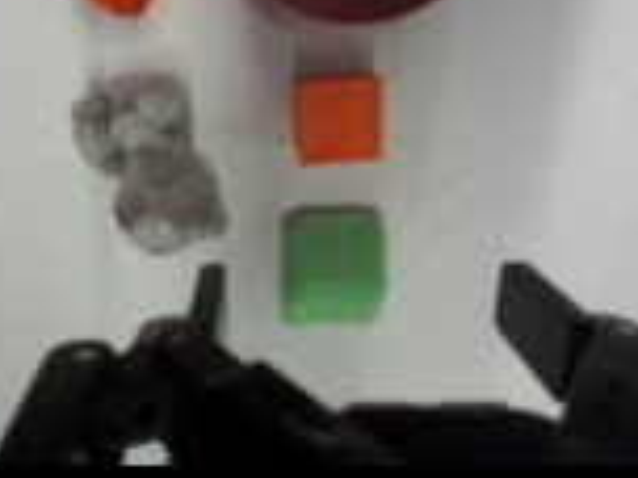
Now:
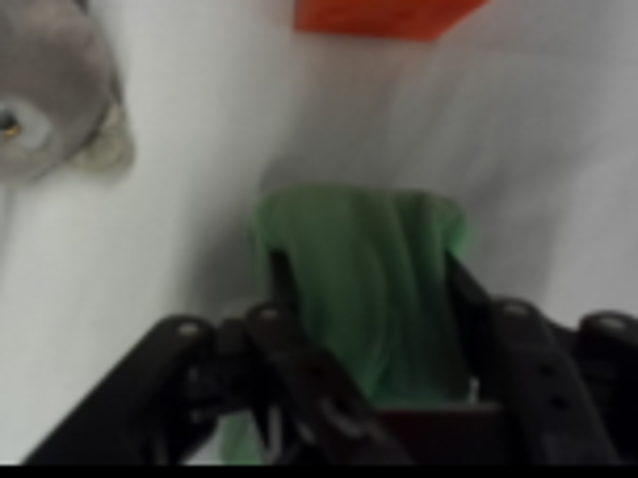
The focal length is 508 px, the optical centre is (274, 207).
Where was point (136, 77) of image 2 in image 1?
[222, 183]
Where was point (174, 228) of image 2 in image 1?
[253, 249]
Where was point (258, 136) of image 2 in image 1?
[286, 201]
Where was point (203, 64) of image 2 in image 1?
[254, 172]
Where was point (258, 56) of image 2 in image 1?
[280, 164]
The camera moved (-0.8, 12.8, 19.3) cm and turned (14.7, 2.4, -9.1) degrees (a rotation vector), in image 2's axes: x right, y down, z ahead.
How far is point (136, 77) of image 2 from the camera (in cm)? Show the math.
Same point in image 1: (222, 183)
Lens distortion: small
Corrected for the turn = (222, 183) rotated by (-14.7, -2.4, 9.1) degrees = (193, 305)
Shift in y = 305 - 77 = 228 px
Pixels from centre = 305 - 207 = 98 px
Depth = (focal length · move down - pixels from centre · move ahead) / shift = (508 · 12.8 - 98 · 19.3) / 228 = (6502.4 - 1891.4) / 228 = 4611 / 228 = 20.2 cm
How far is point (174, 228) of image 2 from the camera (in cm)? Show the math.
Same point in image 1: (253, 249)
Lens distortion: small
Corrected for the turn = (253, 249) rotated by (-14.7, -2.4, 9.1) degrees = (212, 380)
Shift in y = 380 - 228 = 152 px
Pixels from centre = 380 - 207 = 173 px
Depth = (focal length · move down - pixels from centre · move ahead) / shift = (508 · 12.8 - 173 · 19.3) / 152 = (6502.4 - 3338.9) / 152 = 3163.5 / 152 = 20.8 cm
